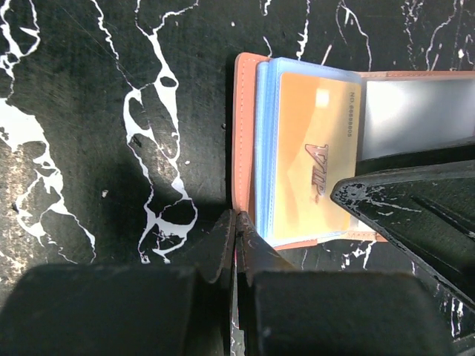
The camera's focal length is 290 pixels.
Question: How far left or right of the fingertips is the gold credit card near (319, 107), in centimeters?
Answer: right by 4.5 centimeters

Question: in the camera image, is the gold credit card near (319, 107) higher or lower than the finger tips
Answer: higher

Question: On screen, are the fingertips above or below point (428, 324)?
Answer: above

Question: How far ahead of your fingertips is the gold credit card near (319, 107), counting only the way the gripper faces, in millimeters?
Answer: 47 millimeters

